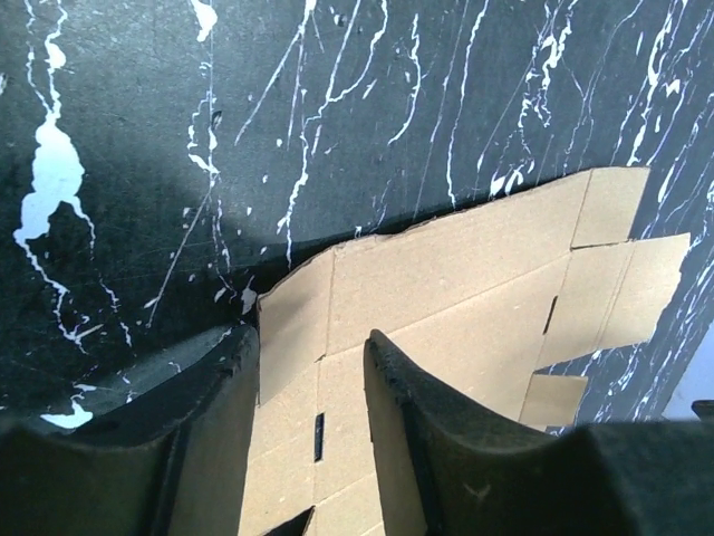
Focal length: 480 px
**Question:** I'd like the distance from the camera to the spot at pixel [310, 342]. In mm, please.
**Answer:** 182 mm

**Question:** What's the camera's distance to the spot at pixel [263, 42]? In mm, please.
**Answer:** 125 mm

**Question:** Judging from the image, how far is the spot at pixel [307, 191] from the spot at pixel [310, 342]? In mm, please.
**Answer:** 60 mm

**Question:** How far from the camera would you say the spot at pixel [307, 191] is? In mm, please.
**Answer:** 154 mm

